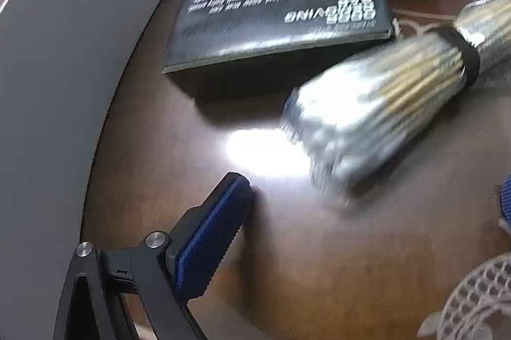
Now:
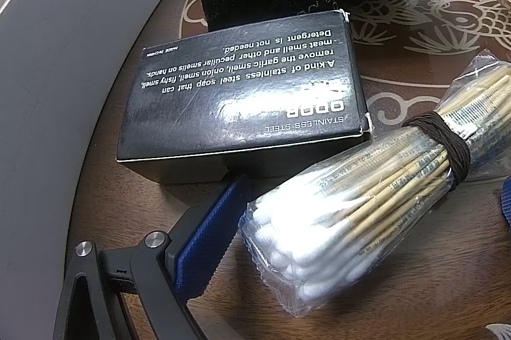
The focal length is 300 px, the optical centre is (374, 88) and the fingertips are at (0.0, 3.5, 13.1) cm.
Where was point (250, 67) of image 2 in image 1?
out of view
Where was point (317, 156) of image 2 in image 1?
[352, 53]
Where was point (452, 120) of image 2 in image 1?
[465, 31]
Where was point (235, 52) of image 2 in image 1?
out of view
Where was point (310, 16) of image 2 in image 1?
out of view
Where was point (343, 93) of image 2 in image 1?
[373, 6]
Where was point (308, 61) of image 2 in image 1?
out of view
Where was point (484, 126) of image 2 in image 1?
[491, 39]
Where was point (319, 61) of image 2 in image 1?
out of view
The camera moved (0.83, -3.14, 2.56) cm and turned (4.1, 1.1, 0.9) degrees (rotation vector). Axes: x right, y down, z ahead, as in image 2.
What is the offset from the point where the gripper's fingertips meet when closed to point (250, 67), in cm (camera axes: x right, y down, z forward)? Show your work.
Same point in image 1: out of view, so can't triangulate
Depth: about 12.3 cm
Right of the camera: about -5.4 cm
Down from the camera: about -0.9 cm
From the fingertips = (right, down, depth) - fingertips = (-5.4, -0.9, 12.3) - (0.0, 3.5, 13.1) = (-5.4, -4.4, -0.8) cm
Between the fingers? no
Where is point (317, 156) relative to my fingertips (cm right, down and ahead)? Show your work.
Same point in image 1: (352, 53)
Lens distortion: small
Corrected for the turn = (352, 53) rotated by (-4.1, -1.1, -0.9) degrees = (346, 75)
Shift in y = 75 - 156 = -81 px
Pixels from centre = 75 - 88 = -13 px
Depth = (focal length * move down - pixels from centre * move ahead) / shift = (300 * (-3.14) - (-13) * 2.56) / (-81) = (-942 - (-33.28)) / (-81) = -908.72 / (-81) = 11.2 cm
Right of the camera = (x - centre x) * depth / focal length = (317 - 374) * 11.2 / 300 = -2.1 cm
Down from the camera = (y - centre y) * depth / focal length = (156 - 88) * 11.2 / 300 = 2.5 cm
From the fingertips = (right, down, depth) - fingertips = (-2.1, 2.5, 11.2) - (0.0, 3.5, 13.1) = (-2.1, -1.0, -1.9) cm
Between the fingers? maybe
